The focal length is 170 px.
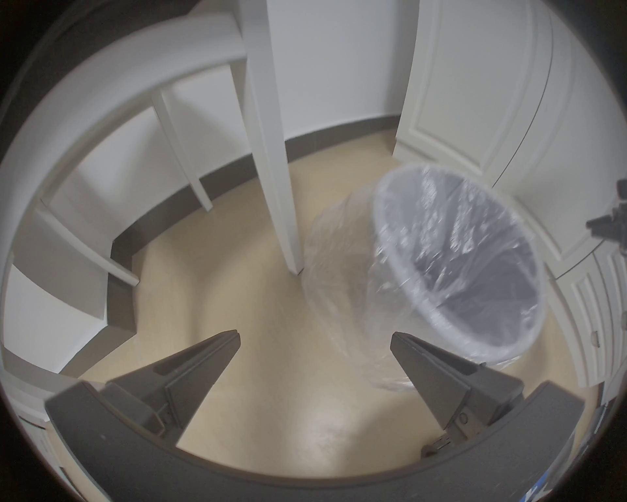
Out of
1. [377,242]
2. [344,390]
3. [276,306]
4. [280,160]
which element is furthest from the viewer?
[276,306]

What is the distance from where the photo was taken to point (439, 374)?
0.046 meters

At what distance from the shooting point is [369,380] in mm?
251

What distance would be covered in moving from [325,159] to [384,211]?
1.911 ft

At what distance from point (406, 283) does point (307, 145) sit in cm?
66.9

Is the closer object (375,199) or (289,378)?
(375,199)

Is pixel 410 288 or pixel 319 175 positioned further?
pixel 319 175

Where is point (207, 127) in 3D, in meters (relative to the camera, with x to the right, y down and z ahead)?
(-0.290, -0.341, 0.350)

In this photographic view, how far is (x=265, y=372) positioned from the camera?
26.4 centimetres

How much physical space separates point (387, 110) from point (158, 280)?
1206 mm

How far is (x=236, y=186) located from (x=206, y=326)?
1.491 feet

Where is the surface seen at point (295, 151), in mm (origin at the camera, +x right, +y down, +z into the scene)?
(-68, -384, 587)

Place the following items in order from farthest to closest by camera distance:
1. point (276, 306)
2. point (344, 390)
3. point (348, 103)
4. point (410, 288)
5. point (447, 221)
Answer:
point (348, 103) > point (276, 306) > point (344, 390) > point (447, 221) > point (410, 288)

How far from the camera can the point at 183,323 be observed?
30.6 centimetres

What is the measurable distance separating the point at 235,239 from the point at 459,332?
0.463 meters

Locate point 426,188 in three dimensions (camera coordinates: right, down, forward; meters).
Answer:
(0.146, -0.081, 0.185)

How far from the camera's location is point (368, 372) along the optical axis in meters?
0.259

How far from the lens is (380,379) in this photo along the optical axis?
249 mm

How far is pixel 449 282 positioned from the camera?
214 mm

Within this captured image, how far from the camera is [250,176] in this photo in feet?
1.797

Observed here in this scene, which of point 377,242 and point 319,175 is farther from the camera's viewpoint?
point 319,175

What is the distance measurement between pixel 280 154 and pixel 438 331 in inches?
7.68

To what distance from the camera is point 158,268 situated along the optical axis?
381mm
